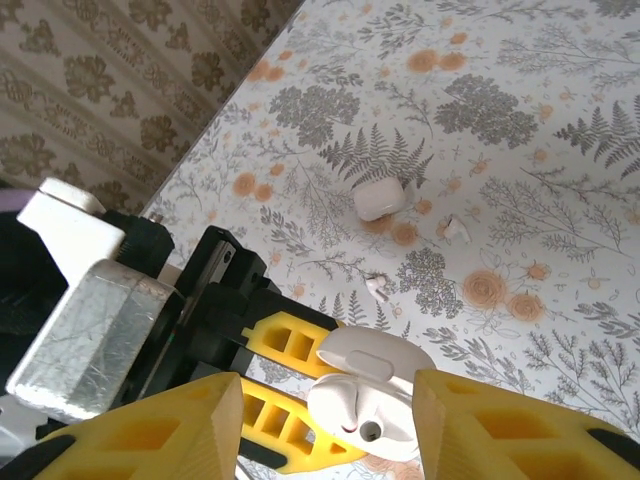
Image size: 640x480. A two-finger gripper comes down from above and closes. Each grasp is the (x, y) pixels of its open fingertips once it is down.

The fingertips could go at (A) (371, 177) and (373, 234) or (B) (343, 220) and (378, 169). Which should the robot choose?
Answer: A

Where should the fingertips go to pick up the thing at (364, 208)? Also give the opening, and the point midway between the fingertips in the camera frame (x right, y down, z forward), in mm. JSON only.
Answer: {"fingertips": [[374, 178], [385, 229]], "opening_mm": 72, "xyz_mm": [70, -45, 478]}

